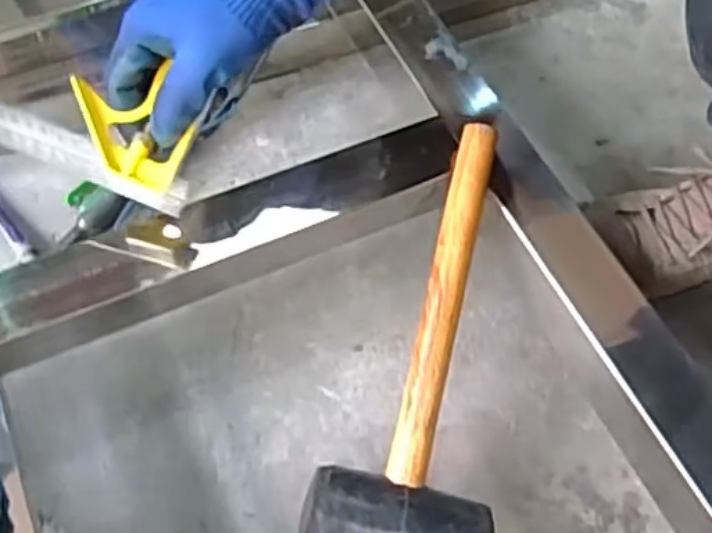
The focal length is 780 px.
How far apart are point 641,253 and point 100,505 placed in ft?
1.39

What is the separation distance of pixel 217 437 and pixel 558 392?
0.828ft

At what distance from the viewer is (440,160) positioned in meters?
0.58

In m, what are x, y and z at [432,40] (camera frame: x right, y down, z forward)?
(0.061, -0.181, 0.628)

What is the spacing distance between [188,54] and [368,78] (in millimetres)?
301

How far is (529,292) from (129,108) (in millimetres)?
332

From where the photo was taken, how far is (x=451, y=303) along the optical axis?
528 millimetres

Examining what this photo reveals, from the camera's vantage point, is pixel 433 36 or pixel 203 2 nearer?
pixel 203 2

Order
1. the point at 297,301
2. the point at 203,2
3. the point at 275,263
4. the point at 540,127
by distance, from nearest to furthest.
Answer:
the point at 203,2
the point at 275,263
the point at 297,301
the point at 540,127

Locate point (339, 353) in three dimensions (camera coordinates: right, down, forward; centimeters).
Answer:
(-1.4, 6.5, 60.0)

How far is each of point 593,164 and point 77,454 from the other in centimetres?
49.1

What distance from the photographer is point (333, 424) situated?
1.882ft

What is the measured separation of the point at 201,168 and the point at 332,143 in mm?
120

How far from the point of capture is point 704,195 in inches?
23.51

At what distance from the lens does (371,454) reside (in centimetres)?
56.7

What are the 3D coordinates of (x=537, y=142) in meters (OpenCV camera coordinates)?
(0.160, -0.111, 0.712)

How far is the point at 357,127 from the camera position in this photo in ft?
2.31

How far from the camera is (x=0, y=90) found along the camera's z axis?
61.3 cm

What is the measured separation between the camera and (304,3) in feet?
1.53

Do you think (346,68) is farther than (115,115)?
Yes

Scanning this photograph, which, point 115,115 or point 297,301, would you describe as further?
point 297,301

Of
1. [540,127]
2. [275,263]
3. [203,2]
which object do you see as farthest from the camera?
[540,127]

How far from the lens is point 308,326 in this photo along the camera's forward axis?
60.6cm
